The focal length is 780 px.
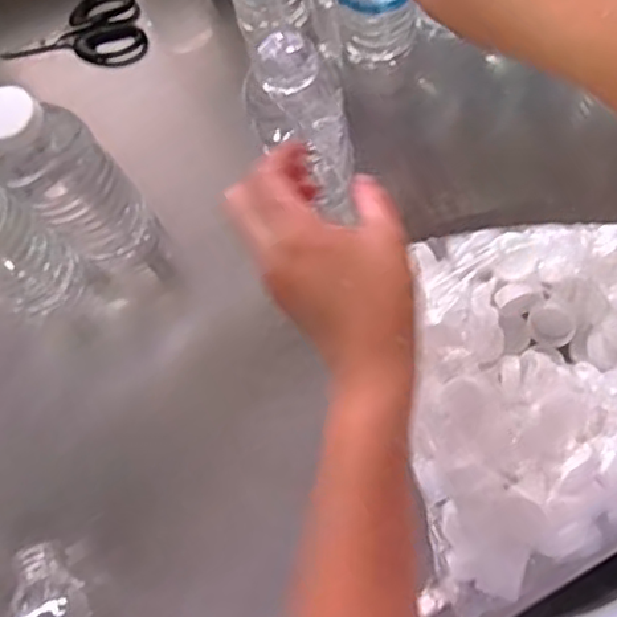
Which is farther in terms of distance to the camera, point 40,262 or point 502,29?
point 40,262

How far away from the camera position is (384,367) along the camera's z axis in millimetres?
382

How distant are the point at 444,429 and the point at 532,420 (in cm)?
5.2

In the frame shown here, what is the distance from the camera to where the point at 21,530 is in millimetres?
540

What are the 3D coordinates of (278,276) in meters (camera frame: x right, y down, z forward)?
(-0.014, -0.017, 0.399)

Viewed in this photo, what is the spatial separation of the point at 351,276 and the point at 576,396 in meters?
0.173

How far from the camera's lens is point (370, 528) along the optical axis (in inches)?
14.48

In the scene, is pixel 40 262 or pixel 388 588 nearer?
pixel 388 588

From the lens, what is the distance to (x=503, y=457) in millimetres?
450

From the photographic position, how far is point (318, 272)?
38.4 cm

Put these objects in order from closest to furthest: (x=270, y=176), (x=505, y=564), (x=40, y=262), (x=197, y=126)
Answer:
(x=270, y=176) < (x=505, y=564) < (x=40, y=262) < (x=197, y=126)

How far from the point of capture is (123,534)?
535mm

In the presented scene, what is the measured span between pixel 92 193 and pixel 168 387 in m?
0.161

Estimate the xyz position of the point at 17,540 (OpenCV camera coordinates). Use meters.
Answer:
(-0.182, 0.145, 0.535)

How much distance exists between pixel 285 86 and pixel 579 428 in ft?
0.838

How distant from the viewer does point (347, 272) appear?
0.381 m

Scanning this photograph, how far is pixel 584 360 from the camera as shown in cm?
50.0

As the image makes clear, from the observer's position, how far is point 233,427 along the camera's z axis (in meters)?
0.546

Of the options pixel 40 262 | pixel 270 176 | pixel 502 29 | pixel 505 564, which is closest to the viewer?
pixel 502 29

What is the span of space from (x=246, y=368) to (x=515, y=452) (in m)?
0.199

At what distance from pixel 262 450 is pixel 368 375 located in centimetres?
17.1

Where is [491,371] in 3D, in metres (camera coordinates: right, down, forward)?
(0.117, 0.039, 0.491)
